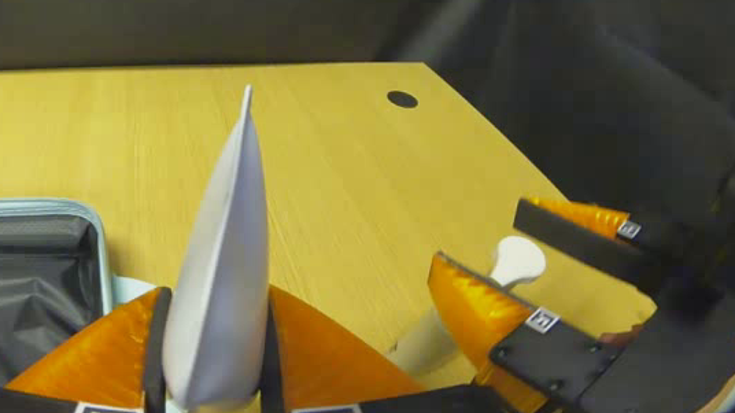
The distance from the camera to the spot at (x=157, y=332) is 10.6 cm.
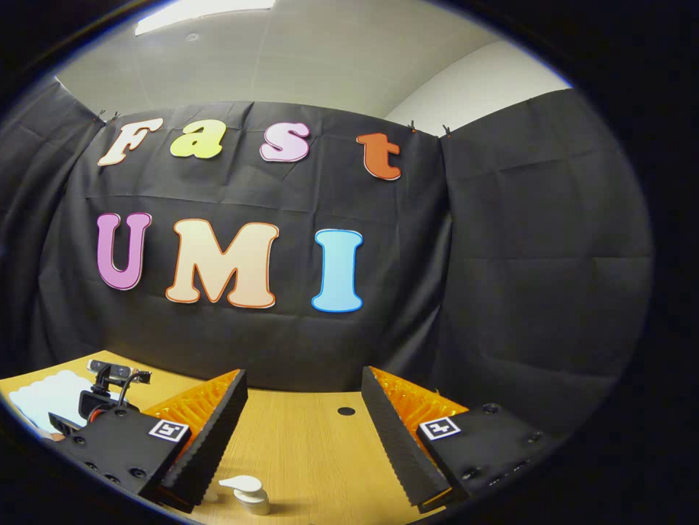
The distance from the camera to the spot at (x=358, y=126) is 95.2 cm.
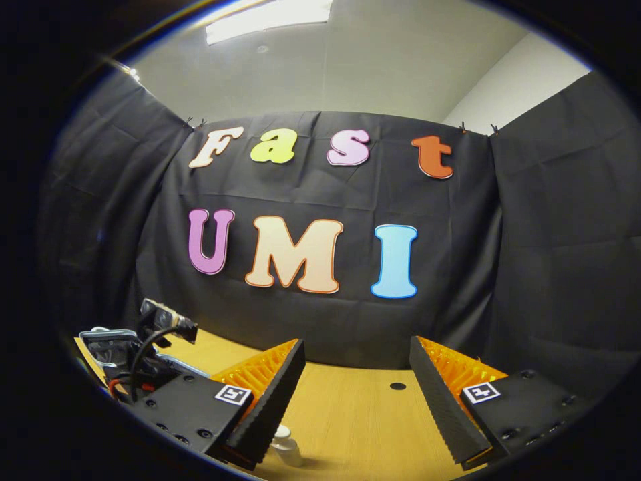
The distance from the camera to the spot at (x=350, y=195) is 88.2 cm.
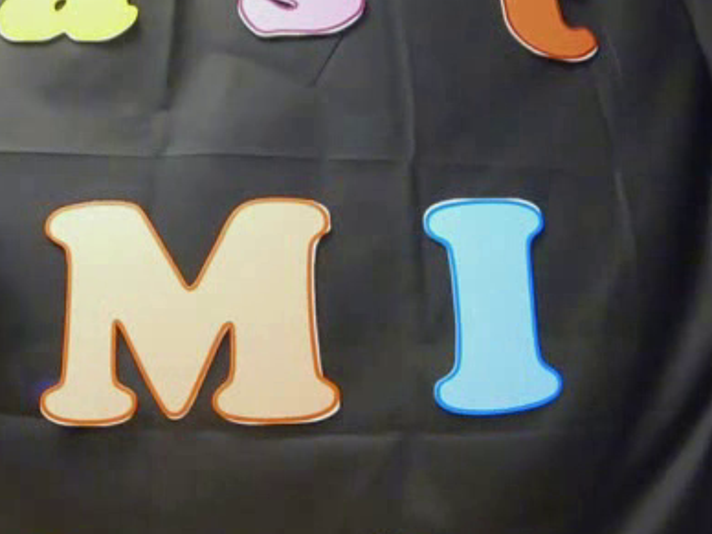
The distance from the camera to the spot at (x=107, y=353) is 67.3 cm.
